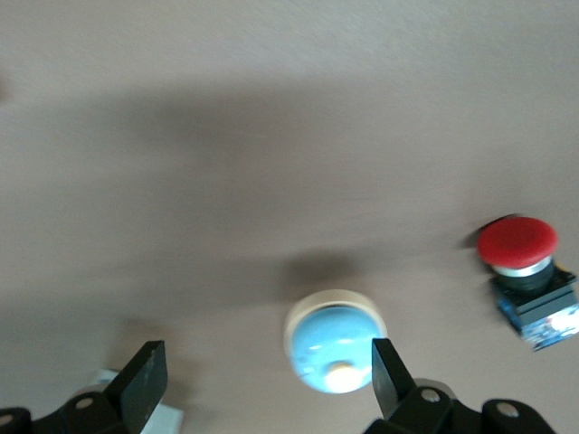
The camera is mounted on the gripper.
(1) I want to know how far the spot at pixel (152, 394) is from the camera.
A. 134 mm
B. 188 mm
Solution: A
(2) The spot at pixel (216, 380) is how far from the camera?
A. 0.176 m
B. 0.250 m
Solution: B
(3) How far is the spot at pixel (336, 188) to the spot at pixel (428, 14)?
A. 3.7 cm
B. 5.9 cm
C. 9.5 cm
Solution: C
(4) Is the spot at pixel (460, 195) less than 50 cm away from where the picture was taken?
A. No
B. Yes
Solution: B
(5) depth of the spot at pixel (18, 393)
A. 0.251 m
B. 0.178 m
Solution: A
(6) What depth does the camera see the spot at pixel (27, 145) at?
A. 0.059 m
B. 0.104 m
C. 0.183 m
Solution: C
